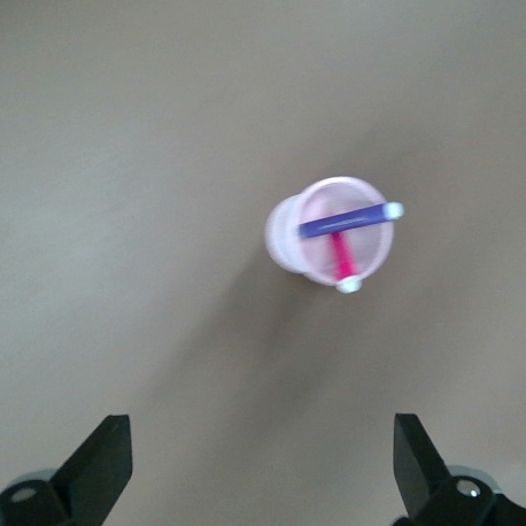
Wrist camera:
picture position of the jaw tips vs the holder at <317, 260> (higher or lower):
lower
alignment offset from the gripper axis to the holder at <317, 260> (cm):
3 to the right, then 4 up
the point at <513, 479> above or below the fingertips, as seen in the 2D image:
below
